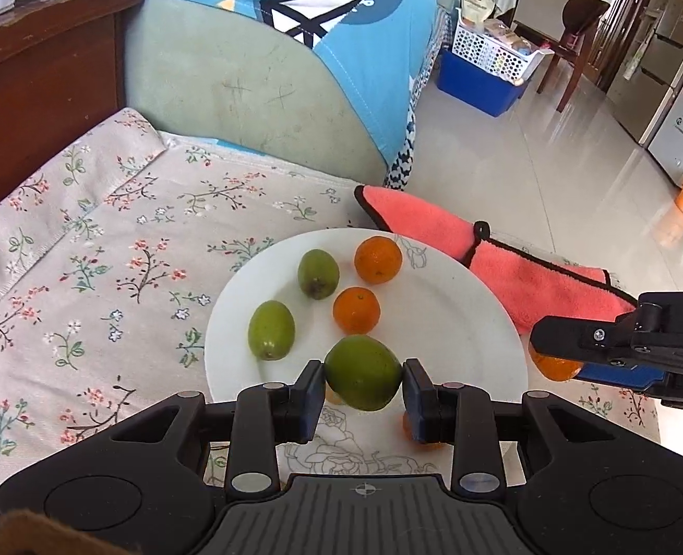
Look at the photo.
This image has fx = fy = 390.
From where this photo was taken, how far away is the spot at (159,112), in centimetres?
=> ~37.8 centimetres
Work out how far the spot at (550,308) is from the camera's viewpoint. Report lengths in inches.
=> ~10.7 inches
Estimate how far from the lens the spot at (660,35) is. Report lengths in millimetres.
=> ~1844 millimetres
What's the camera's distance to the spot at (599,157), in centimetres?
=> ~161.4 centimetres
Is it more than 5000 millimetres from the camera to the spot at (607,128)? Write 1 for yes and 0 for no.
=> 0
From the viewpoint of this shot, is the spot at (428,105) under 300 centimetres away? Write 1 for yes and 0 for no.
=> 1
